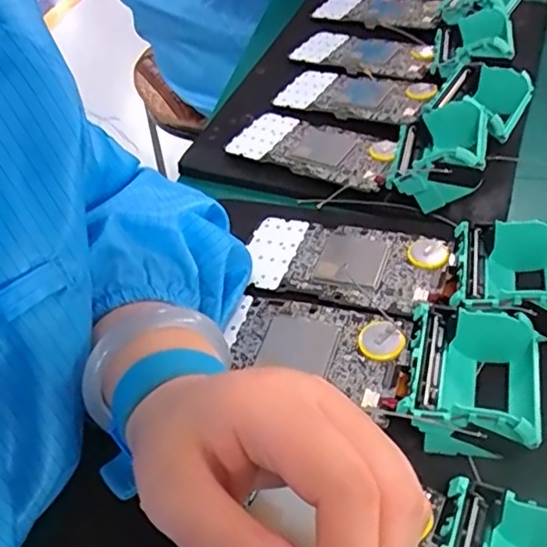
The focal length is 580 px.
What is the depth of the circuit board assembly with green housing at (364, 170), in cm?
41.4
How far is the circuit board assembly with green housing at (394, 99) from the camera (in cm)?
45.6
